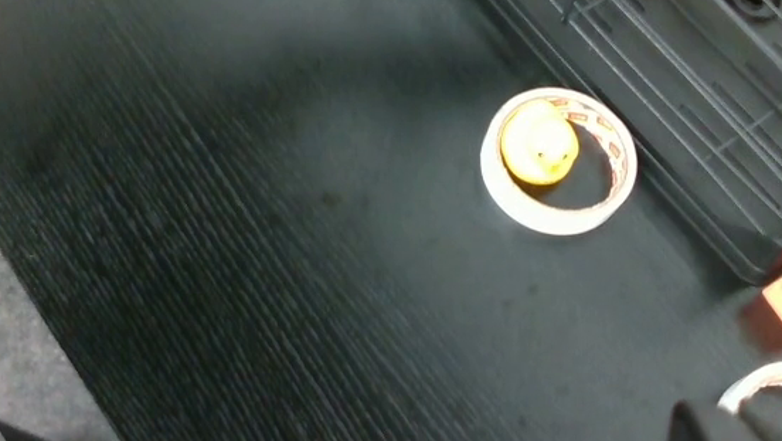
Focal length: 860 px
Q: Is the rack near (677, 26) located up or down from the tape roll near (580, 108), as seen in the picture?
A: Up
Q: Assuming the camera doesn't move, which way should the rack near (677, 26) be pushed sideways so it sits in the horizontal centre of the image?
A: Left
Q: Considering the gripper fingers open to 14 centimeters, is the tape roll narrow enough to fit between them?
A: Yes
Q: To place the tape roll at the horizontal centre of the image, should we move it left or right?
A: Left
